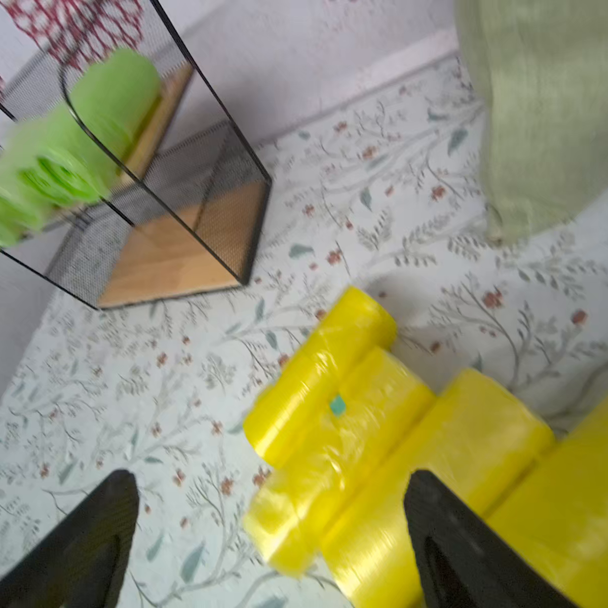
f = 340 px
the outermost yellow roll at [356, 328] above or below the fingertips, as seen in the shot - above
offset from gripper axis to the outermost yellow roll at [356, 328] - 2.4 in right / 1.6 in down
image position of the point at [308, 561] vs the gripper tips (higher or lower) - lower
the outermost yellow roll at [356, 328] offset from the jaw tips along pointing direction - 5.9 in
